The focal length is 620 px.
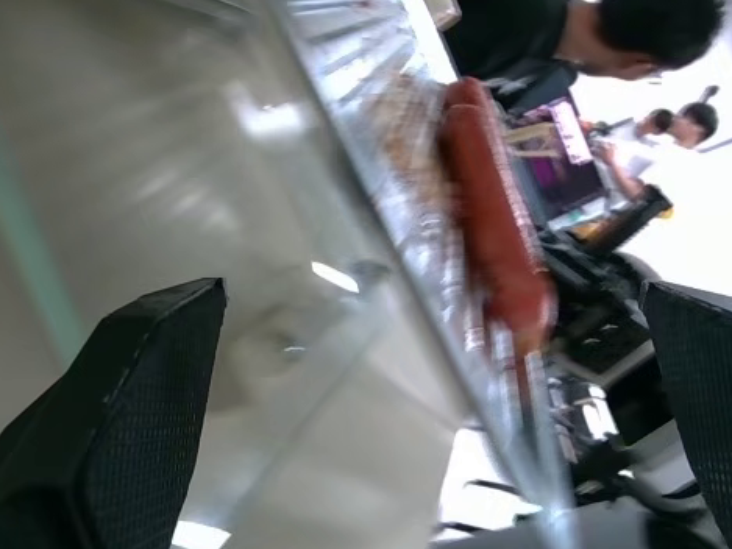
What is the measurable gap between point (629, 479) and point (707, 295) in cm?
20.9

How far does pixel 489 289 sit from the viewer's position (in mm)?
187

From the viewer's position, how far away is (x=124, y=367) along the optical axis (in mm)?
67

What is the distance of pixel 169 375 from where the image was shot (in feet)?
0.258

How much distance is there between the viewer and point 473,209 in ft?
0.646

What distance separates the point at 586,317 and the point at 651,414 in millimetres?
51

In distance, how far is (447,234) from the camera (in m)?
0.177

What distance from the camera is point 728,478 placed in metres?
0.075

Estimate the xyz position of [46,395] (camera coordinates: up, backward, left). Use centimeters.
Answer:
(-1.3, -6.8, 3.5)

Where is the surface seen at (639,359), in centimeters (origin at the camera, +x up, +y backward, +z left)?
(-3.9, -27.4, -12.4)

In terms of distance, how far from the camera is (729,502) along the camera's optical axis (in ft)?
0.244

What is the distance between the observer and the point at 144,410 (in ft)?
0.231

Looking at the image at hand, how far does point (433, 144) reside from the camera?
20.4cm

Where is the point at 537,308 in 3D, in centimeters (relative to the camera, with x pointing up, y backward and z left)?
(-1.0, -18.6, -5.2)
